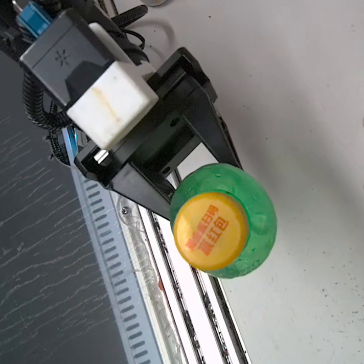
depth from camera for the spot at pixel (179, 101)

9.2 in

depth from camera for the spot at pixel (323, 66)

18.1 in

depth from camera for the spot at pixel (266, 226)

8.1 in

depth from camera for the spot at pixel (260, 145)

17.9 in

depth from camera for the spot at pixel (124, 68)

6.7 in

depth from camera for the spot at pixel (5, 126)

22.2 in

